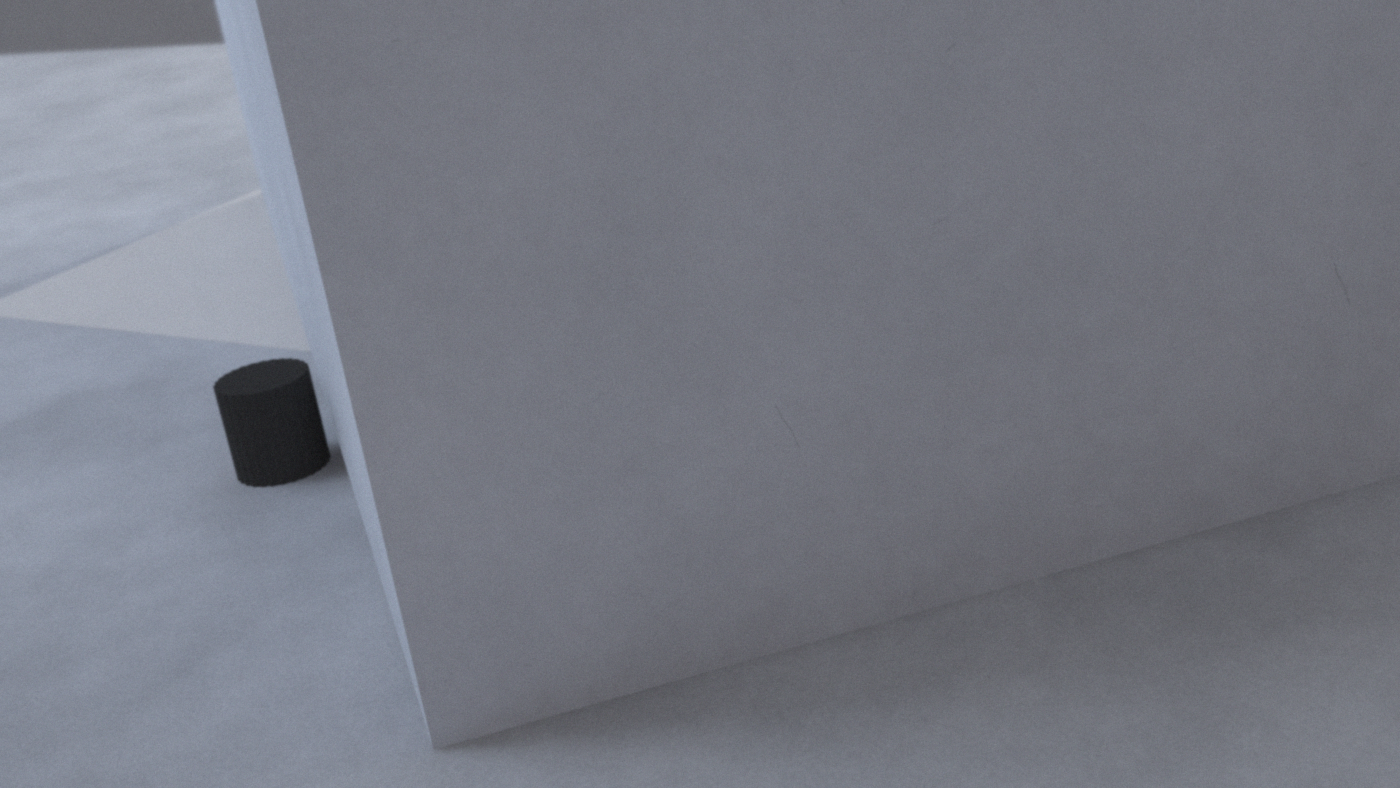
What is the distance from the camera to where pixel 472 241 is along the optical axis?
0.272 meters

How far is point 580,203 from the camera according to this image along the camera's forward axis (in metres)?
0.275

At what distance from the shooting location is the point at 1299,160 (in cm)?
30.8

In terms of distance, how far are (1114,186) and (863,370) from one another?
51 millimetres

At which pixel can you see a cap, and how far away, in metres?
(272, 422), 0.404 metres

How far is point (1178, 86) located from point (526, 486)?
12.2 centimetres

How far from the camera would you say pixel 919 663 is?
30.0 cm

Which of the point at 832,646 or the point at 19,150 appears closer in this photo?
the point at 832,646

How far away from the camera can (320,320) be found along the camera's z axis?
1.073 feet

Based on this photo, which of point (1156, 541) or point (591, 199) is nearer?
point (591, 199)

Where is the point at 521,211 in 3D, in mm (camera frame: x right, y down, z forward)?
(-26, -27, 273)

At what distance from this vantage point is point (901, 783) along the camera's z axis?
0.887 feet

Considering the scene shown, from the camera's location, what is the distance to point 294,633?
343 mm

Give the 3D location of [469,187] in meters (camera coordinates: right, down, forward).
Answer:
(-0.034, -0.030, 0.269)

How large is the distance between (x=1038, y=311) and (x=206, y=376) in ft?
0.848

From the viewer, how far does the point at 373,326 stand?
10.71 inches

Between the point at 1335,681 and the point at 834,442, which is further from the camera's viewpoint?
the point at 834,442
